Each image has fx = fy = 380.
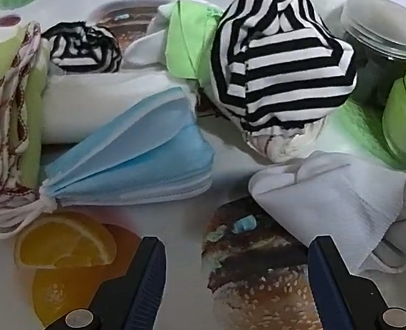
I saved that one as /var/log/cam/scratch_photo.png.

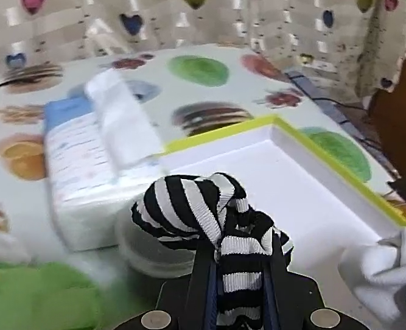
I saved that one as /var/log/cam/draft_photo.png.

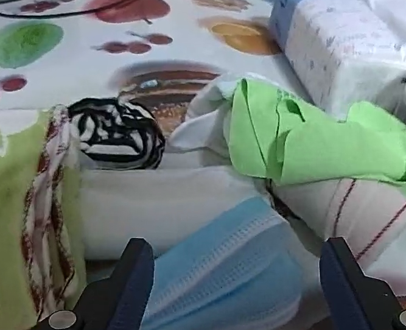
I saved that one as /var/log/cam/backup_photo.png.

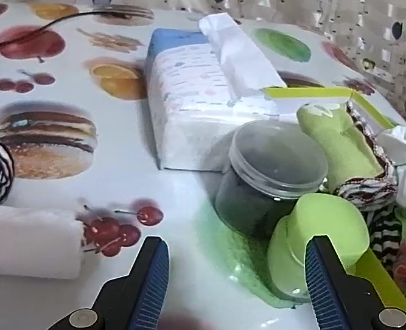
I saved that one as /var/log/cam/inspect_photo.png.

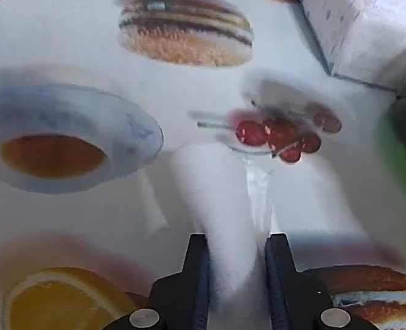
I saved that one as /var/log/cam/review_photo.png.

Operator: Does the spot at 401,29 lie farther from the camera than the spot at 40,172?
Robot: Yes.
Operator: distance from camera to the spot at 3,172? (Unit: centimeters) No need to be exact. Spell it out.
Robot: Fifteen centimetres.
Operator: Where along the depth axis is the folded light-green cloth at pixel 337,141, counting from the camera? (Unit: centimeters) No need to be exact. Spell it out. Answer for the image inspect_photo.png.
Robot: Twenty-eight centimetres.
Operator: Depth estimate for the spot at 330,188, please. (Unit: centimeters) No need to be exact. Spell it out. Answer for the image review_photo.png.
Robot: Eighteen centimetres.
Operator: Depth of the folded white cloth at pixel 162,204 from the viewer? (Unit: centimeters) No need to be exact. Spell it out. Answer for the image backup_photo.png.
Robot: Eighteen centimetres.
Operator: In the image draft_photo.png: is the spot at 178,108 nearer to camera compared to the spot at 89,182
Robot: No.
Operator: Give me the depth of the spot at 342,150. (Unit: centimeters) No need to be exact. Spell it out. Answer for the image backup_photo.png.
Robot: Seventeen centimetres.
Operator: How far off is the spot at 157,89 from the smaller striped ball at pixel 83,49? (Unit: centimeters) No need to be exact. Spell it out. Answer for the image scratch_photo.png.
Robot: Seven centimetres.
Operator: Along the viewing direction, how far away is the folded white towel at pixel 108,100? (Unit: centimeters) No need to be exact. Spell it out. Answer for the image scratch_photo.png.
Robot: Twenty-one centimetres.
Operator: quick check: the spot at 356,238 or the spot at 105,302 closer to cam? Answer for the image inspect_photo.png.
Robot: The spot at 105,302.
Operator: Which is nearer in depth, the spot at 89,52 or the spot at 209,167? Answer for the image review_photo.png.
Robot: The spot at 209,167.
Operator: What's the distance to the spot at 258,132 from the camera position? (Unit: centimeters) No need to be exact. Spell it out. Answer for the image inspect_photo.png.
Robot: Twenty-six centimetres.
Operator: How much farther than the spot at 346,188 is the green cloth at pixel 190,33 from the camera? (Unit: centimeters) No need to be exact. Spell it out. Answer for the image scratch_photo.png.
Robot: Six centimetres.
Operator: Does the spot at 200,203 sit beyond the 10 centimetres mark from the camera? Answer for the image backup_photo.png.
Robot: Yes.
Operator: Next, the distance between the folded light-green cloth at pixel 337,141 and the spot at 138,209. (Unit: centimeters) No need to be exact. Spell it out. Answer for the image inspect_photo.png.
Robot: Sixteen centimetres.
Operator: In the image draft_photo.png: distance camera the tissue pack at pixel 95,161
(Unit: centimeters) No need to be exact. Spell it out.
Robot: Twenty-seven centimetres.
